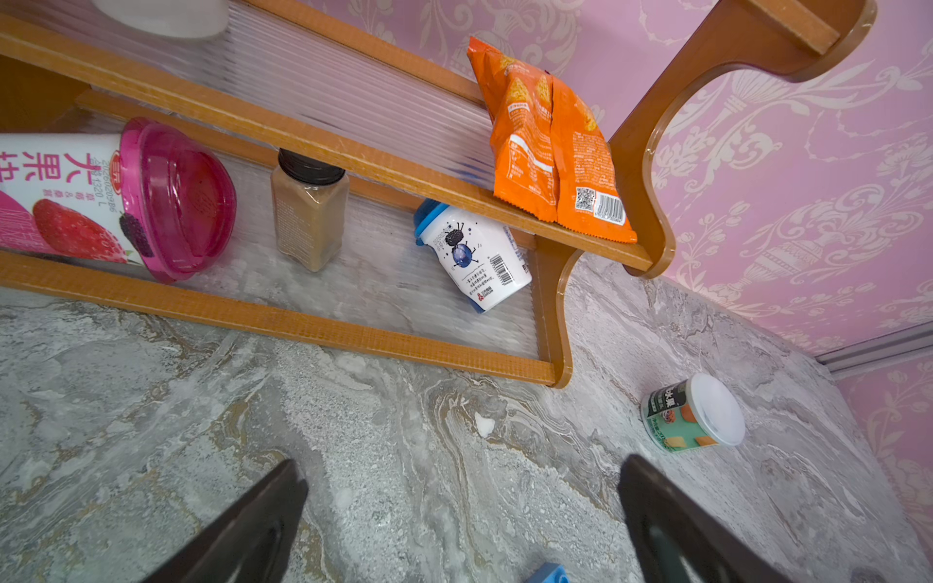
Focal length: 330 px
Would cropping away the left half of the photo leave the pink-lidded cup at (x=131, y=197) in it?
No

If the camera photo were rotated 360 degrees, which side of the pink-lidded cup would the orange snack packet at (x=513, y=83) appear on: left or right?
Right

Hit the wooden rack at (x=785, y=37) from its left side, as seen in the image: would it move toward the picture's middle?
No

